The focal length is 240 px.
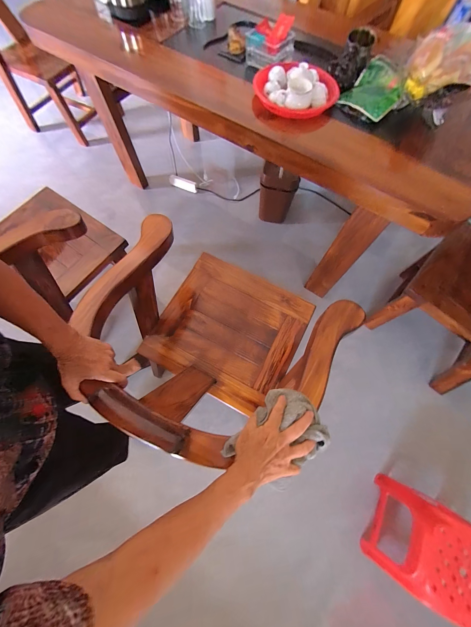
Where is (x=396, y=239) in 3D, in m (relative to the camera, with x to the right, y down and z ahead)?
(1.085, -0.498, 1.591)

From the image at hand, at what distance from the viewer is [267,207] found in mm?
1381

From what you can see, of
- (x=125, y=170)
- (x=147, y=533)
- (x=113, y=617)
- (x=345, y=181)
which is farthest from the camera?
(x=125, y=170)

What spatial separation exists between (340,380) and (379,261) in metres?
0.900

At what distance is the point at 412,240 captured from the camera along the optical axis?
155.0 cm

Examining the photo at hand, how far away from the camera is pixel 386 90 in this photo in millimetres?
730

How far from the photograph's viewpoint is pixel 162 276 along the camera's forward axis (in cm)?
132.7

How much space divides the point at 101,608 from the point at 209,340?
1.969 feet

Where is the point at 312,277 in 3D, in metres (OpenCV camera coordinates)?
(0.392, -0.185, 1.202)

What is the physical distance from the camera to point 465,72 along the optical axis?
62.6 centimetres

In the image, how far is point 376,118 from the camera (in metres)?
0.716

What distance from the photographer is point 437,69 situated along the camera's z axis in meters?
0.630

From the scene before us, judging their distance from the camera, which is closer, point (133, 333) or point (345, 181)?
point (345, 181)

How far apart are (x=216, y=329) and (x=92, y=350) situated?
1.381ft

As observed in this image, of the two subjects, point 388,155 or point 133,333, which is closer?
point 388,155

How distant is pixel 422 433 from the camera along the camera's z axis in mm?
1082

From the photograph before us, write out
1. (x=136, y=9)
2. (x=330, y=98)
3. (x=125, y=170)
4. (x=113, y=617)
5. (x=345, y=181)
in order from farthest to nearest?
1. (x=125, y=170)
2. (x=136, y=9)
3. (x=330, y=98)
4. (x=345, y=181)
5. (x=113, y=617)

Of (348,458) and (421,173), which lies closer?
(421,173)

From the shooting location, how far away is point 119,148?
135.1cm

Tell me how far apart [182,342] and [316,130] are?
77.9cm

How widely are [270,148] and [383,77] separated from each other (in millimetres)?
463

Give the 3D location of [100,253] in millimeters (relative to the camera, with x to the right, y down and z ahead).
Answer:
(-521, -233, 909)

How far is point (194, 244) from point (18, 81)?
4.602 feet
